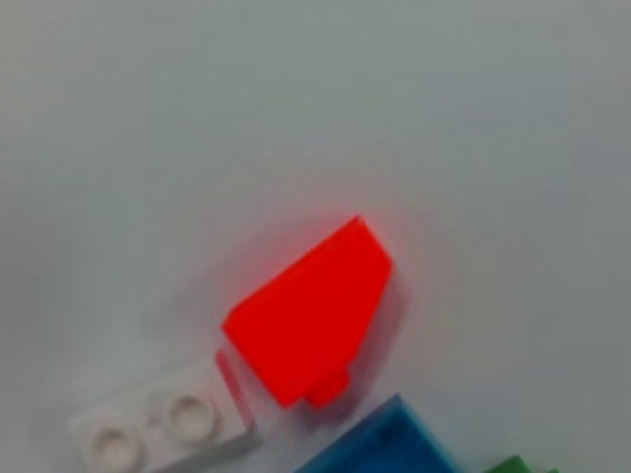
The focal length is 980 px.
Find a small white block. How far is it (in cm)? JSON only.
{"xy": [168, 423], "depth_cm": 17.7}
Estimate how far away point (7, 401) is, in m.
0.192
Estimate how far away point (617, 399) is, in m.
0.180
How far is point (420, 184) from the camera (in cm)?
17.8
